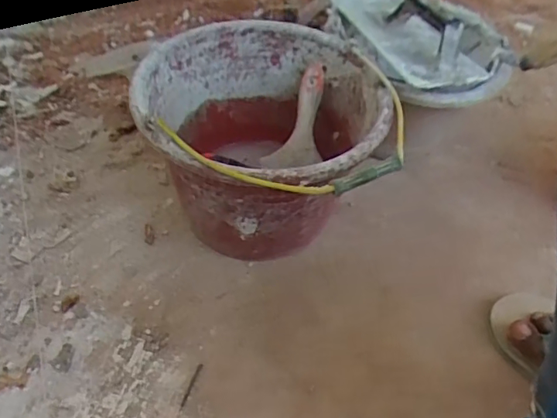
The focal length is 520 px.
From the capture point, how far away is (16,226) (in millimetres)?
671

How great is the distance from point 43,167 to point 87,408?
0.387 metres

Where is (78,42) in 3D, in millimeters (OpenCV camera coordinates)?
(-392, -327, 1015)

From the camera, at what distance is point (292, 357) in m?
0.563

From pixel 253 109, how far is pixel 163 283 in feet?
0.954

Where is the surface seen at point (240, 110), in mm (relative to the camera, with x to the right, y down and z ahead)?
(-55, -143, 750)

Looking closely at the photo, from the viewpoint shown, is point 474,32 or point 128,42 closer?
point 474,32

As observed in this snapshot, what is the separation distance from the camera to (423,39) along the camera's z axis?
669 mm

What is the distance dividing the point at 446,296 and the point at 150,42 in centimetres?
75.2

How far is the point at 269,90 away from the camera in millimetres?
716

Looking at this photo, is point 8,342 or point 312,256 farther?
point 312,256

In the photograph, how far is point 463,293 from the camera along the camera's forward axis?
2.049 ft

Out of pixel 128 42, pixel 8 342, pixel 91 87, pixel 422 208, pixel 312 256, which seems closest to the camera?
pixel 8 342

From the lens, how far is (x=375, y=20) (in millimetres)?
637

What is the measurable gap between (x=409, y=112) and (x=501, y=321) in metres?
0.293

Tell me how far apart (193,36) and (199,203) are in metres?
0.232

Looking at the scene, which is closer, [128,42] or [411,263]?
[411,263]

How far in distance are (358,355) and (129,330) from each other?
25.3 centimetres

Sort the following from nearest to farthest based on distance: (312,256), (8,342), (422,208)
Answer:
(8,342) < (312,256) < (422,208)

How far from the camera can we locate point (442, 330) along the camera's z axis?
1.916 ft

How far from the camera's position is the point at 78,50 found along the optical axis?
3.291ft

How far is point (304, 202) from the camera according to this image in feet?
1.801

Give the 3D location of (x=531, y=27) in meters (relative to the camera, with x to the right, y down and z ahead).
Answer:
(0.510, -0.366, 1.046)
